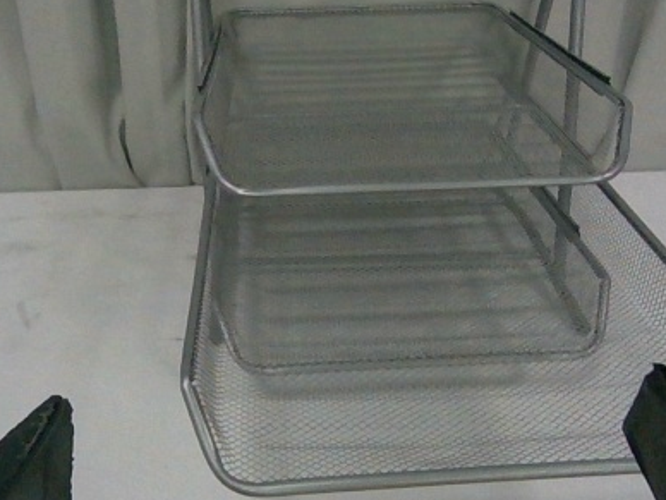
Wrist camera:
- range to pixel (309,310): 549 mm
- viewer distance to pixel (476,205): 700 mm
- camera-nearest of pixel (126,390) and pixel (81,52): Pixel (126,390)
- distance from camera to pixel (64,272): 617 mm
